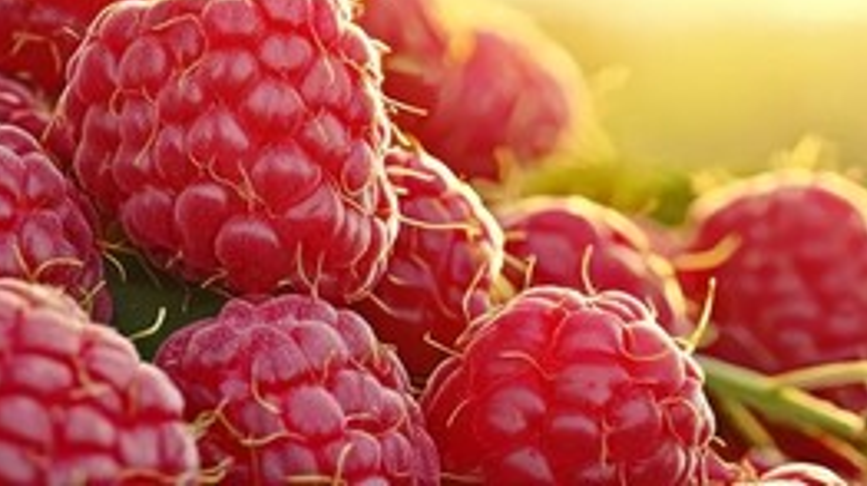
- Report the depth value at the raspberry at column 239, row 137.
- Somewhere near 10.8 inches.
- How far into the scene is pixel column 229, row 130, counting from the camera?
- Its depth is about 10.8 inches.
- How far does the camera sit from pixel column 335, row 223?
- Close to 10.6 inches.
